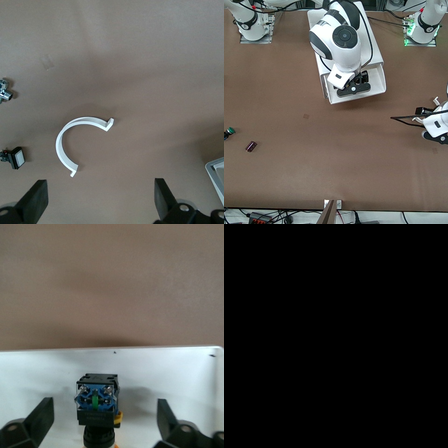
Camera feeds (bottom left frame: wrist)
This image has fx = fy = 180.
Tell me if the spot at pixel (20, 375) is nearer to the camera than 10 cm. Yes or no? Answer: No.
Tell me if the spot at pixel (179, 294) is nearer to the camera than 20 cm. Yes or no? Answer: No.
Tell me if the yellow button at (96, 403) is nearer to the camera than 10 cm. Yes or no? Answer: No.
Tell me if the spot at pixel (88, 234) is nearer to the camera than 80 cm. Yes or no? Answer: Yes.
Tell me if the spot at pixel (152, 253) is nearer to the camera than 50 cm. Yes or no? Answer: Yes.
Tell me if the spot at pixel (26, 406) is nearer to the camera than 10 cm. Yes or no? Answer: No.
